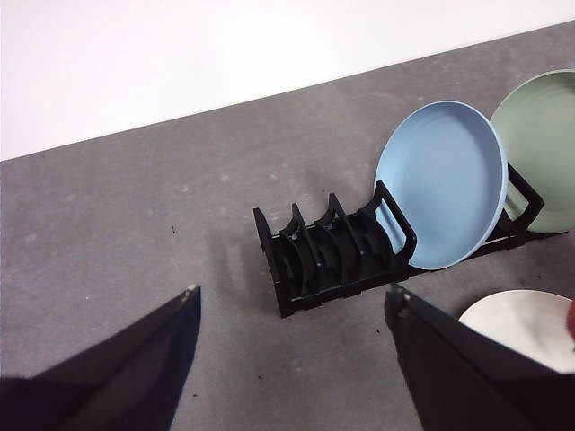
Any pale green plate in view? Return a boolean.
true
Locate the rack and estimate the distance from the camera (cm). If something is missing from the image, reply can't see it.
column 341, row 252, 53.2 centimeters
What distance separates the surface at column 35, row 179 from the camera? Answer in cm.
71.5
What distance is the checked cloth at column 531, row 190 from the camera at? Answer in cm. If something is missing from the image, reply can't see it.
can't see it
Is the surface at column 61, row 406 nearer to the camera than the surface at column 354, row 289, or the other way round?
surface at column 61, row 406
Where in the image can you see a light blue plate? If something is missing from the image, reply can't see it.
column 439, row 183
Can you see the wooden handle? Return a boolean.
false
